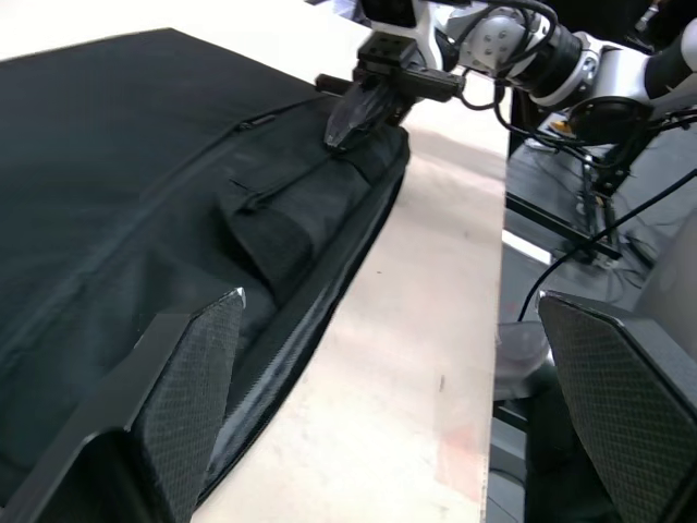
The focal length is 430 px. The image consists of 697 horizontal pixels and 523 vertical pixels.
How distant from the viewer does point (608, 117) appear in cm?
37.9

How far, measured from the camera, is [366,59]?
336mm

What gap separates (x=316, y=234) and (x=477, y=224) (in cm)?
18.0

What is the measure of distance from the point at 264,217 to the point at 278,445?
123 mm

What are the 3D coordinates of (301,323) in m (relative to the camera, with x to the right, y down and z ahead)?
(-0.027, 0.035, 0.241)

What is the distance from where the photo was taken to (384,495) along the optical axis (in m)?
0.202

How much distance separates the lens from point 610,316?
3.06 inches

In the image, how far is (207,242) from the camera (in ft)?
0.755

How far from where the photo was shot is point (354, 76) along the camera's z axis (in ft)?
1.136

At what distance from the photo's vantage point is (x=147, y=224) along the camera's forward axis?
0.733 ft

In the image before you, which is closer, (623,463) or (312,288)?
(623,463)

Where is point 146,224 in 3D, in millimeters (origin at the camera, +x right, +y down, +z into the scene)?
(-106, -19, 223)

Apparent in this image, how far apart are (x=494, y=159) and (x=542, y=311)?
1.405ft

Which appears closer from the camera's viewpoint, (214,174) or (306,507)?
(306,507)

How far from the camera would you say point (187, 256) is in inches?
8.65

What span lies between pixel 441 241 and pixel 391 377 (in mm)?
145

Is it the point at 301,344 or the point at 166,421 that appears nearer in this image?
the point at 166,421

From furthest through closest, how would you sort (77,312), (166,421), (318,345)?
(318,345) > (77,312) > (166,421)

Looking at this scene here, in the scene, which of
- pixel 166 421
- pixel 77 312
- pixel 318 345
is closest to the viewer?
pixel 166 421

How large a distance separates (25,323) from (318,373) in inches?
5.45

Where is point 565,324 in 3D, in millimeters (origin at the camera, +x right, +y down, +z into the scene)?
(46, 14, 91)

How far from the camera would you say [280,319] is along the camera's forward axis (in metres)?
0.234

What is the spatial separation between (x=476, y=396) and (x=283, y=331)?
121 mm
